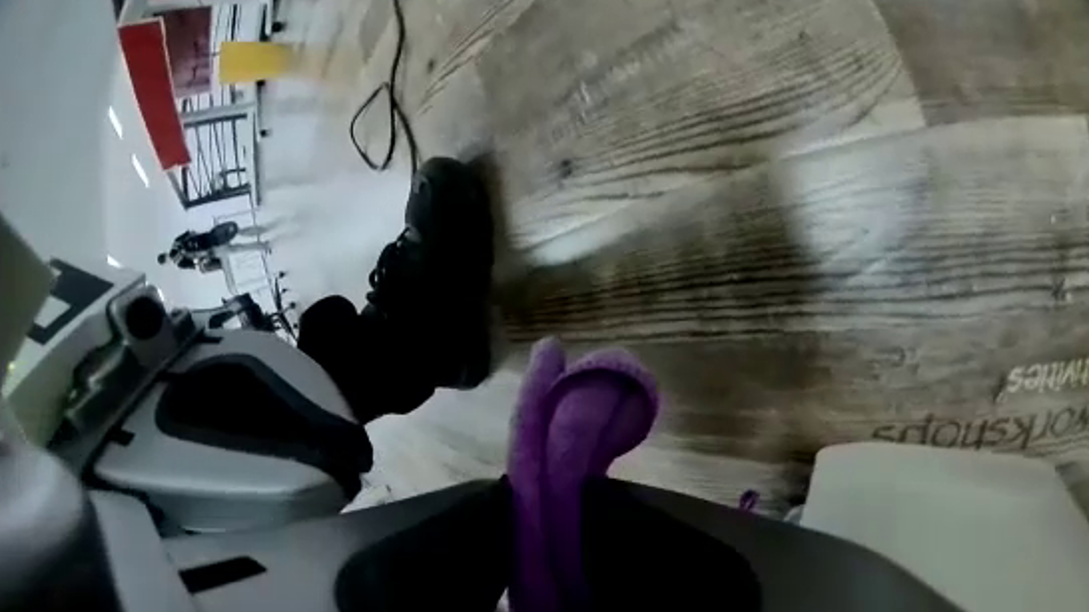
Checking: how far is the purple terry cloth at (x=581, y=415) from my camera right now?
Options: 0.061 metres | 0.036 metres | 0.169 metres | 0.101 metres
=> 0.101 metres
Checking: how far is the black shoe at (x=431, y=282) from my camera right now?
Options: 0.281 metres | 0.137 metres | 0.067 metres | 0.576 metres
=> 0.281 metres
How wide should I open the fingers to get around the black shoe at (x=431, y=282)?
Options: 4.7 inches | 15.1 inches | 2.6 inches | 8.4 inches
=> 4.7 inches
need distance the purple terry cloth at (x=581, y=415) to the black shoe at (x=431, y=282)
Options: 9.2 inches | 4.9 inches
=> 9.2 inches
